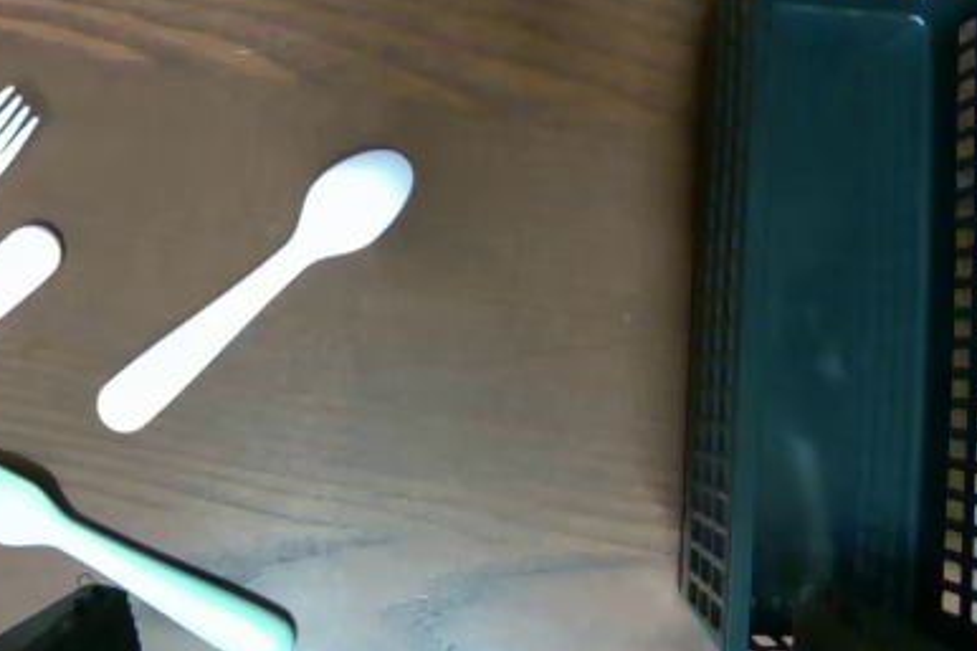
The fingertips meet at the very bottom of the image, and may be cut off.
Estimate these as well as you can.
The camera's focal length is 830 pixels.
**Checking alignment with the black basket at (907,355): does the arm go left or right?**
right

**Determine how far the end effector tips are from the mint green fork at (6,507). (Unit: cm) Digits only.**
28.4

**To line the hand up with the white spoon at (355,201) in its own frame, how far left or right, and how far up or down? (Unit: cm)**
left by 4.0 and down by 2.4

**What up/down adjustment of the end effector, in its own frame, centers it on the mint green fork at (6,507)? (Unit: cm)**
down by 12.6

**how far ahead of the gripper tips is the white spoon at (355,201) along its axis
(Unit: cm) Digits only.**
25.3

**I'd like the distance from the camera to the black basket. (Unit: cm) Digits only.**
34.9

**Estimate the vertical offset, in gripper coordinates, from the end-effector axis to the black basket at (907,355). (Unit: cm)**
down by 8.7

